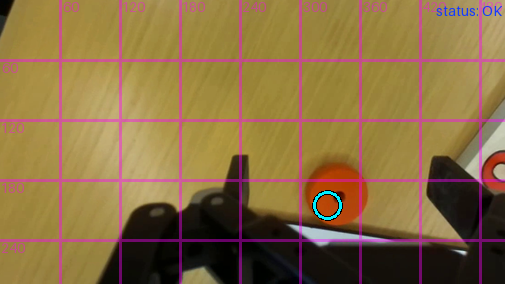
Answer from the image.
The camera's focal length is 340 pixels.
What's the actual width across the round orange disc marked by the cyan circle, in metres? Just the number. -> 0.037
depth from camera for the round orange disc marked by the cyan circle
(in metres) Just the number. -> 0.200
